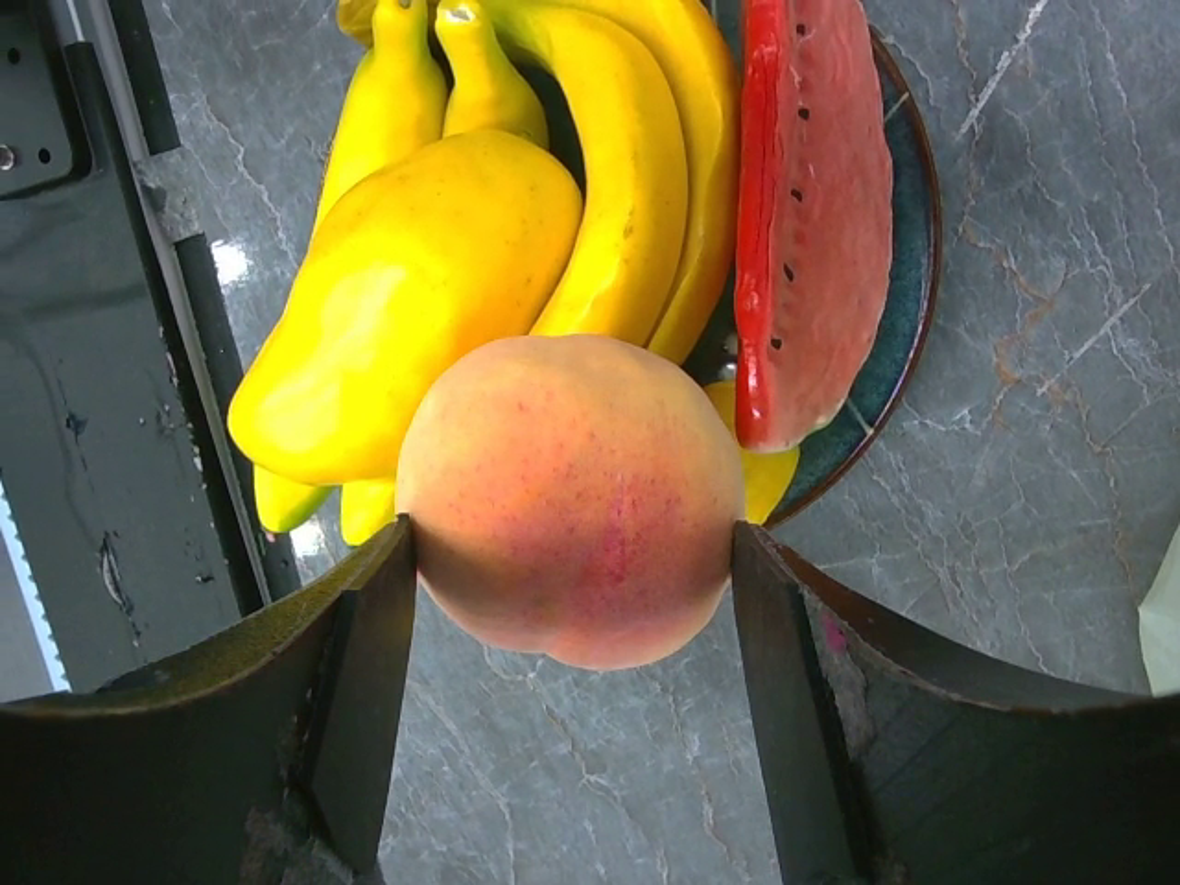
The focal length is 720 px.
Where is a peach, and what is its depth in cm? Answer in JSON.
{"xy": [572, 496], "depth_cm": 13.6}
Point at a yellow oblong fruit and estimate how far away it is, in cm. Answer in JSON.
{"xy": [439, 257], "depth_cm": 18.1}
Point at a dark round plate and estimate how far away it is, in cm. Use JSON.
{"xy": [834, 447], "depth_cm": 23.5}
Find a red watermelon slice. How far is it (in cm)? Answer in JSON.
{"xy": [817, 166], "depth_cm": 18.9}
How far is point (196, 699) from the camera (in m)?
0.064
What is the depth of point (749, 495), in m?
0.218
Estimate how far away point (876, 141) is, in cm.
20.4
